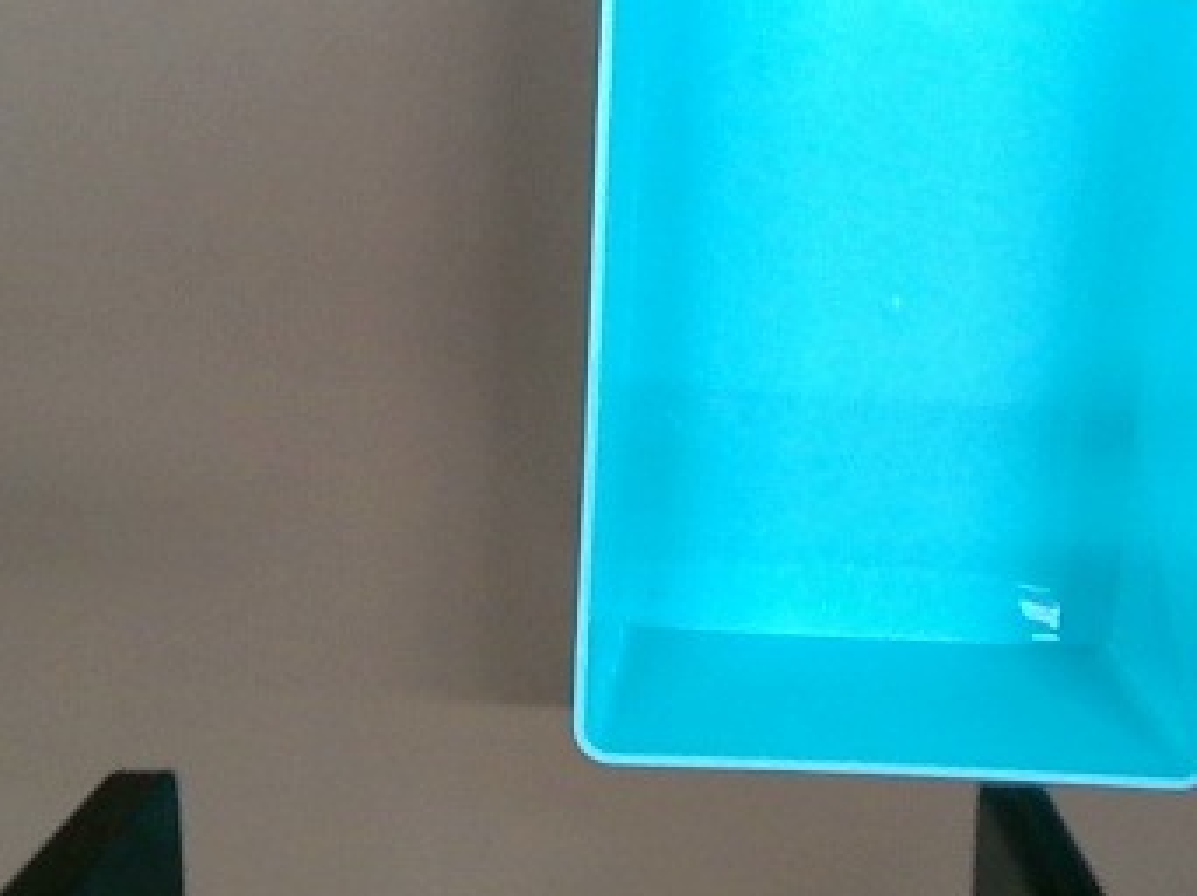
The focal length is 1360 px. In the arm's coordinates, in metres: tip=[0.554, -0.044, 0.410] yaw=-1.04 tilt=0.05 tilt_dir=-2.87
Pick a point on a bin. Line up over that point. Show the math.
Bin: at (932, 344)
Where the gripper would land: (658, 292)
Error right in the image ≈ 0.117 m
Error up in the image ≈ -0.024 m
Image right, in the arm's axes = (cos(yaw), sin(yaw)) = (cos(-1.04), sin(-1.04)) = (0.506, -0.862)
Image up, in the arm's axes = (-sin(yaw), cos(yaw)) = (0.862, 0.506)
Move = error right × image right + error up × image up = 0.117 × (0.506, -0.862) + (-0.024) × (0.862, 0.506) = (0.039, -0.113) m
Goal = tip + move = (0.554, -0.044) + (0.039, -0.113) = (0.593, -0.157) m
Length of the move = √(0.039² + (-0.113)²) = 0.120 m
Lined up already (within 0.02 m)? 0.120 ≥ 0.02, so no
